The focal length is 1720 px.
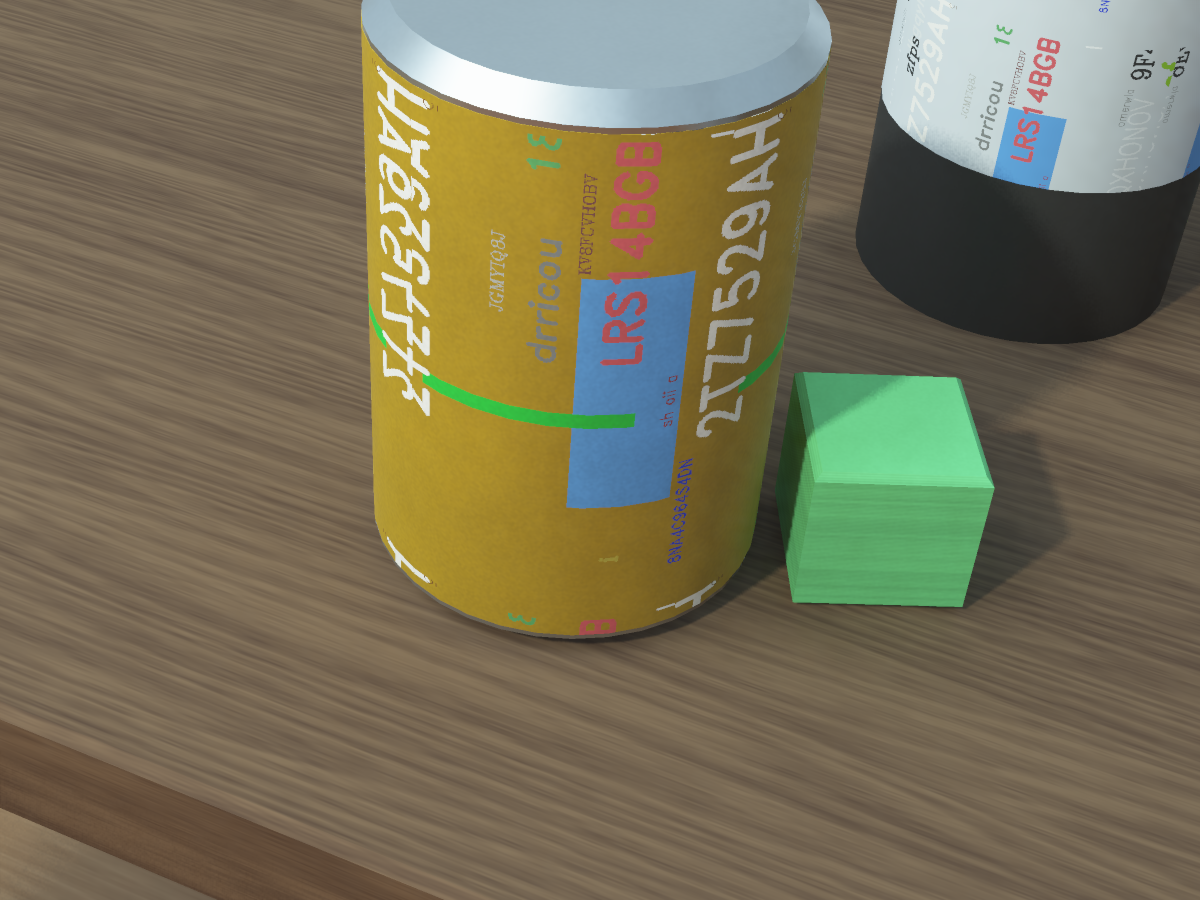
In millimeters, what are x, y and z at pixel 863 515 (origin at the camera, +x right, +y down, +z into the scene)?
(47, 12, 307)

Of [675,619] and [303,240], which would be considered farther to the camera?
[303,240]

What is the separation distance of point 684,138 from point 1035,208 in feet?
0.500

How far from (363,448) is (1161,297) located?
19.5 cm

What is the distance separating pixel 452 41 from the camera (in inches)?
9.88

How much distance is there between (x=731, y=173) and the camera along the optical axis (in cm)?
25.3

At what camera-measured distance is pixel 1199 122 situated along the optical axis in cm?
36.9

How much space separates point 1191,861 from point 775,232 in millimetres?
123

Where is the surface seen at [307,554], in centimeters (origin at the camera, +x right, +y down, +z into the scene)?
(-5.5, 2.0, 32.5)

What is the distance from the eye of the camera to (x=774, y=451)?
358mm

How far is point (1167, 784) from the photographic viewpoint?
0.294 metres

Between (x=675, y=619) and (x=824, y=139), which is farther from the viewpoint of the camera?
(x=824, y=139)

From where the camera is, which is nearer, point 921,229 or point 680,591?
point 680,591

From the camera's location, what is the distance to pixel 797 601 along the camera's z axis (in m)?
0.321

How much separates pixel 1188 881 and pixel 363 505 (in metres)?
0.164

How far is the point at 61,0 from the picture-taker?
501mm

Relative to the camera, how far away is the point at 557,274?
258 millimetres
